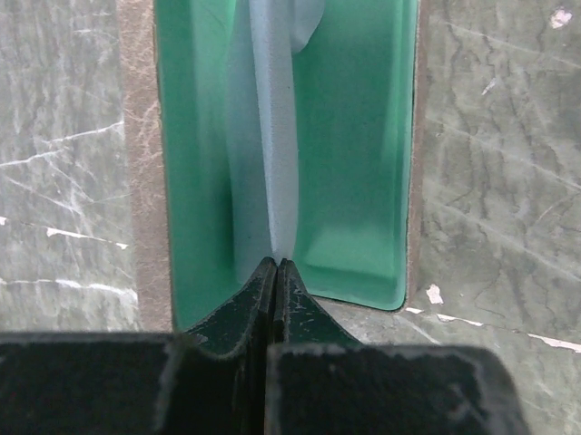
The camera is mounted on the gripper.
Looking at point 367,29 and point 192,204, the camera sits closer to point 192,204.
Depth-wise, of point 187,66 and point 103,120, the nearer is point 187,66.
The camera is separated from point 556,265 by 0.143 m.
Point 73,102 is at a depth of 0.270 m.
